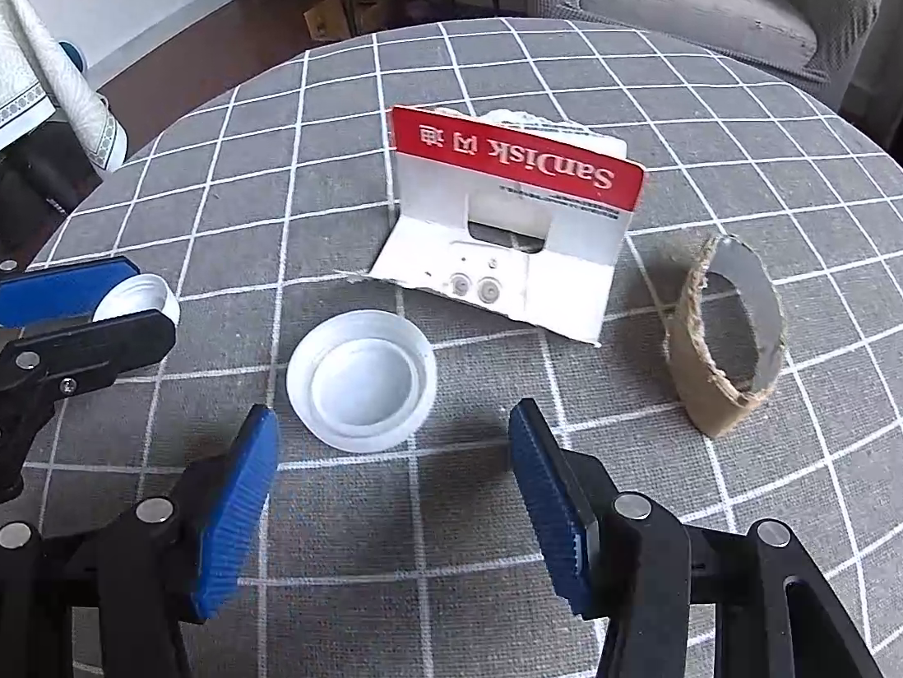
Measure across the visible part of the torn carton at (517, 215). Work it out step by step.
True span ≈ 7.4 cm
Edge pixels: (398, 181), (620, 245)
Span in the image = √((620 − 398)² + (245 − 181)²) = 231 px
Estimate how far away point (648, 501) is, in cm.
7.4
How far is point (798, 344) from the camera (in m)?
0.125
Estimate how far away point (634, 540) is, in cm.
6.6
